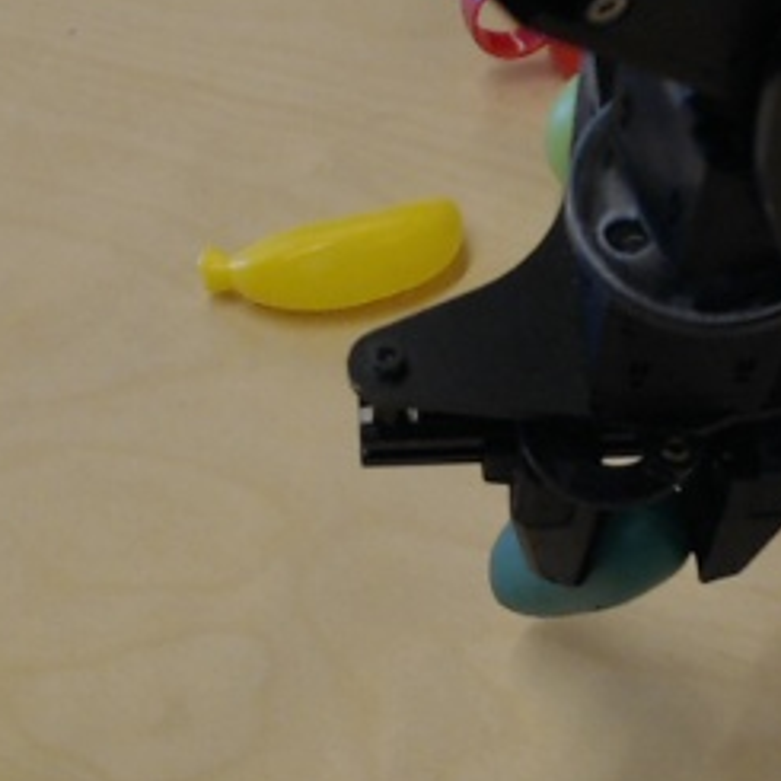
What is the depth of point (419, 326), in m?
0.309
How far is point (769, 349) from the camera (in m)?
0.287
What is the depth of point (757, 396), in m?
0.301
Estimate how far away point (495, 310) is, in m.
0.311
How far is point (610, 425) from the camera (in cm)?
30.6
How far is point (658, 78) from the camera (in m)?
0.241
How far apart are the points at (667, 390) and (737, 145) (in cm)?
7.0
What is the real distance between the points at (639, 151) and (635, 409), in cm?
5.5
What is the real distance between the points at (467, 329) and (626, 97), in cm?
6.4
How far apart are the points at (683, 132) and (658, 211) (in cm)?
2.1
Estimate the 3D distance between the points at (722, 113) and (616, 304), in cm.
4.0
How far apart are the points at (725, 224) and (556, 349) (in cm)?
6.7
